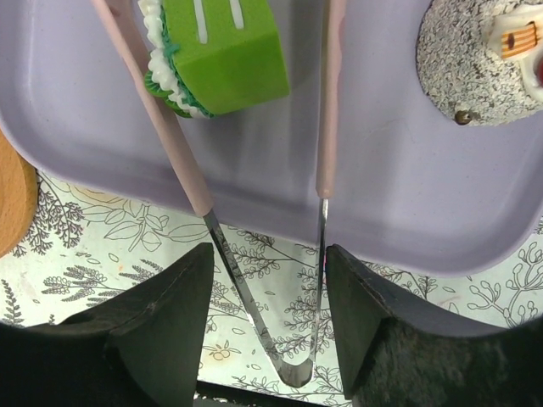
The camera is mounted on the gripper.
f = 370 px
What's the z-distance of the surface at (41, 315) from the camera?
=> 0.182 metres
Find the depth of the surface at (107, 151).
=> 0.154 metres
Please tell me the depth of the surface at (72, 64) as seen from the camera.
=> 0.144 metres
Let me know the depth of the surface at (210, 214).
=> 0.149 metres
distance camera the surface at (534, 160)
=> 0.150 metres
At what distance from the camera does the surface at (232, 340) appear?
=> 0.184 metres
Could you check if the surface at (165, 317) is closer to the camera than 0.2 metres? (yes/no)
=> Yes
